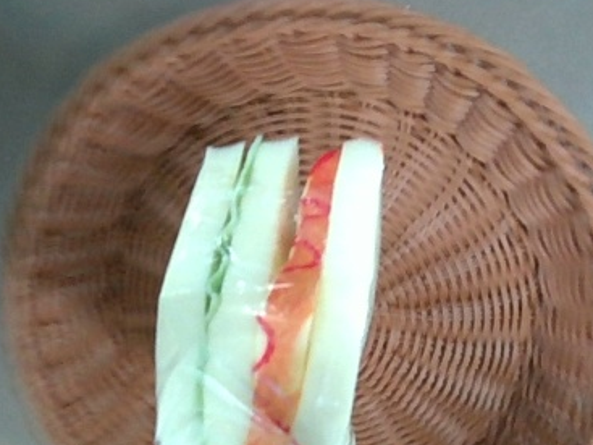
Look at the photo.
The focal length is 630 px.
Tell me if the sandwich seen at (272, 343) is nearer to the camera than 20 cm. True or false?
true
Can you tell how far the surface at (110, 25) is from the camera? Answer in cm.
The distance between the lens and the surface at (110, 25) is 32.1 cm.
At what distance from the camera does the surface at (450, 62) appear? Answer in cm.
The surface at (450, 62) sits 24.1 cm from the camera.
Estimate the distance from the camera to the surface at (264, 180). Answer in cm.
From where the picture was taken, the surface at (264, 180) is about 15.3 cm away.
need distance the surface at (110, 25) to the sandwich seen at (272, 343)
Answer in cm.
A string stretched from the surface at (110, 25) to the sandwich seen at (272, 343) would measure 24.4 cm.
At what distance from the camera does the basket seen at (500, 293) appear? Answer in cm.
The camera sees the basket seen at (500, 293) at a depth of 29.7 cm.
